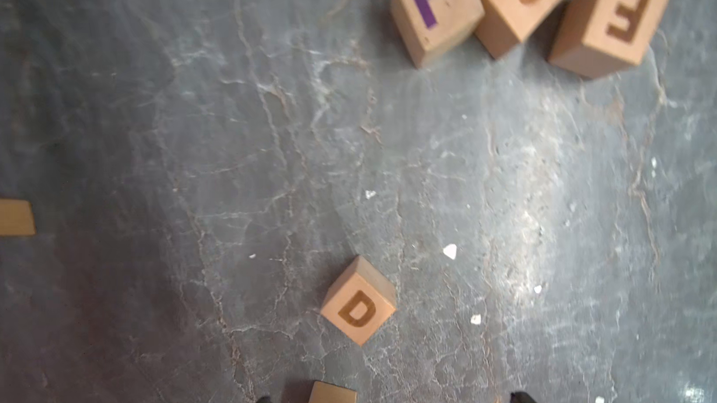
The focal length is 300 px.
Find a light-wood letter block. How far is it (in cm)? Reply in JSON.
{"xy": [614, 15], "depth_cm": 12.8}
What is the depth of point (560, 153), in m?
0.17
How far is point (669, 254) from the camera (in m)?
0.19
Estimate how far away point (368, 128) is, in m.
0.17
